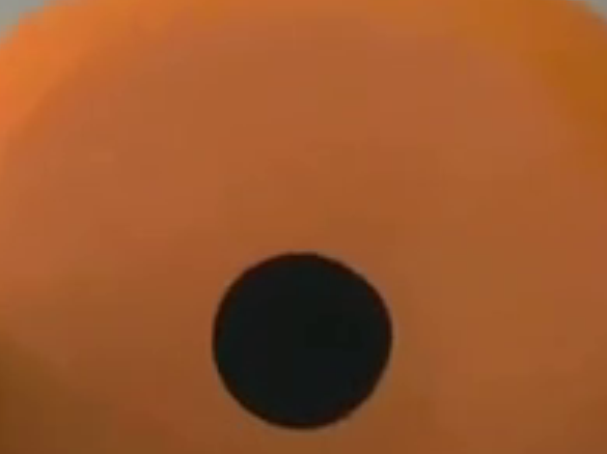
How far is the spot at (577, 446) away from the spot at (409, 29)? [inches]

~1.8 inches

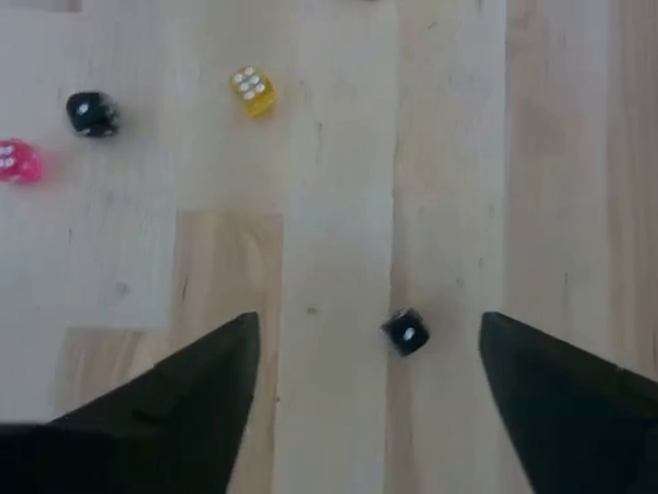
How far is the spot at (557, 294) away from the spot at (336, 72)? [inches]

~5.0 inches

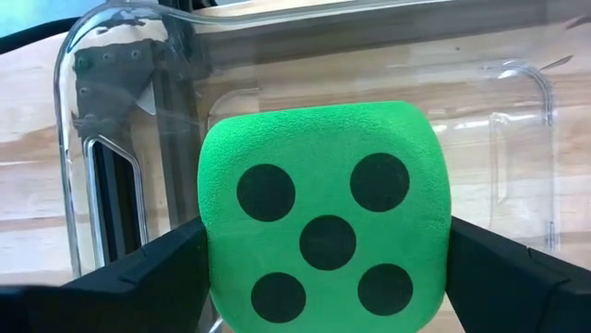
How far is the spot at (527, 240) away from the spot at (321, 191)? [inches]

~7.3 inches

